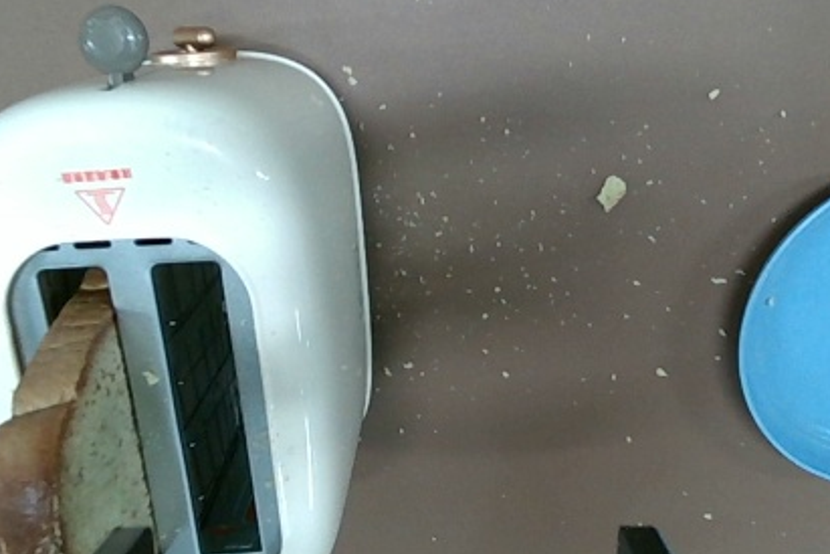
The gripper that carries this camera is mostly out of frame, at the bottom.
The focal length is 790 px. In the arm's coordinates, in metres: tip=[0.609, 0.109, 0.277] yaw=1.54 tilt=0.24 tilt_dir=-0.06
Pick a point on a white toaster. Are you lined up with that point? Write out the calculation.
White toaster: pixel (192, 261)
Where the gripper would land: (422, 195)
Error right in the picture: about -0.086 m
Error up in the picture: about 0.010 m, after correcting for the viewing angle (in raw pixels, the point is below the landing spot)
Picture right, in the arm's axes = (cos(yaw), sin(yaw)) = (cos(1.54), sin(1.54)) = (0.031, 1.000)
Picture up, in the arm's axes = (-sin(yaw), cos(yaw)) = (-1.000, 0.031)
Move = error right * picture right + error up * picture up = -0.086 * (0.031, 1.000) + 0.010 * (-1.000, 0.031) = (-0.013, -0.086) m
Target = tip + move = (0.609, 0.109) + (-0.013, -0.086) = (0.596, 0.023) m
Distance to move = sqrt((-0.013)^2 + (-0.086)^2) = 0.087 m
Lined up (within 0.02 m)? 0.087 >= 0.02, so no
